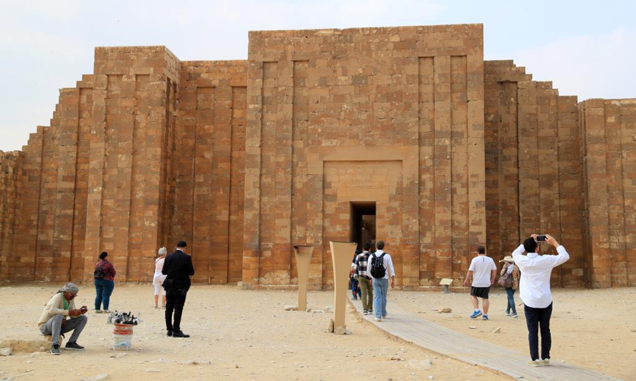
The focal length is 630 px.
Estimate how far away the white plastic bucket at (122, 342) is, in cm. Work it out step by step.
Edge pixels: (112, 342), (131, 342)
True span: about 27.4 cm
Span in the image = 131 - 112 = 19 px
Depth = focal length * true span / span in the image = 630 * 27.4 / 19 = 908.5 cm
